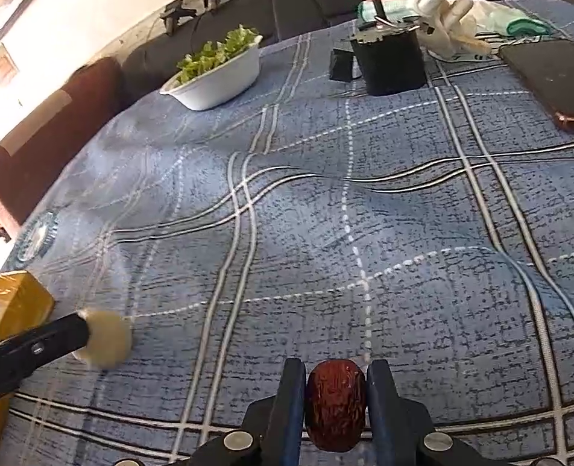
In this picture, how far from the camera is point (121, 131)?
A: 300 millimetres
B: 2245 millimetres
C: 586 millimetres
D: 1147 millimetres
C
Distance of point (298, 349) from the lens?
A: 606 millimetres
B: 307 millimetres
C: 156 millimetres
C
How far do you reckon point (298, 349) is from point (466, 322)?
A: 73 millimetres
B: 136 millimetres
A
